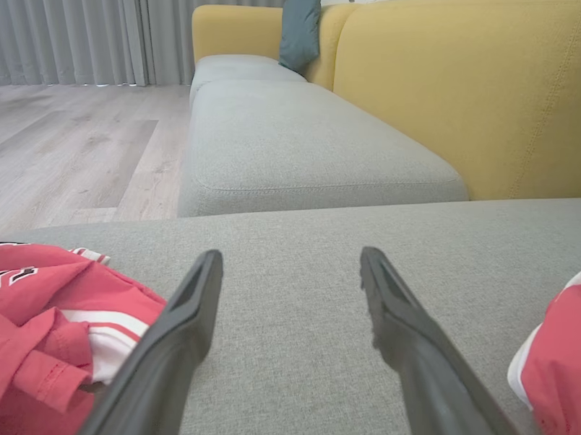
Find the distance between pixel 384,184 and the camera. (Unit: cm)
65.3 cm.
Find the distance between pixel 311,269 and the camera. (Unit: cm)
33.0 cm.
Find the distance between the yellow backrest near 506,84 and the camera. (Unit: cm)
65.7 cm.
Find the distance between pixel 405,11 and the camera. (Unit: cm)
105.3 cm.
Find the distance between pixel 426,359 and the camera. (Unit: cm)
6.9 cm.
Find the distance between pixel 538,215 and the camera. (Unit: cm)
46.3 cm.
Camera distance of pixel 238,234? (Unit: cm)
39.3 cm.
